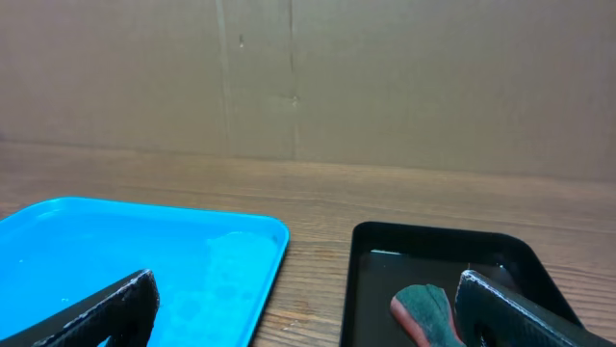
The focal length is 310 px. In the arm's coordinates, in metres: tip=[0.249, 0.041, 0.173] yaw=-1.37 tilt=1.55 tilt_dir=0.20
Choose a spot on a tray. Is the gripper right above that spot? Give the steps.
Tray: pixel (78, 241)
Going straight down, the gripper lands: below the picture
Error right in the picture ≈ -0.310 m
Error up in the picture ≈ 0.261 m
Picture right, in the arm's axes = (cos(yaw), sin(yaw)) = (cos(-1.37), sin(-1.37)) = (0.199, -0.980)
Picture up, in the arm's axes = (-sin(yaw), cos(yaw)) = (0.980, 0.199)
Move = error right · picture right + error up · picture up = -0.310 · (0.199, -0.980) + 0.261 · (0.980, 0.199) = (0.194, 0.356) m
Goal = tip + move = (0.249, 0.041) + (0.194, 0.356) = (0.443, 0.397) m
Length of the move = √(0.194² + 0.356²) = 0.405 m
Lined up (within 0.02 m)? 0.405 ≥ 0.02, so no
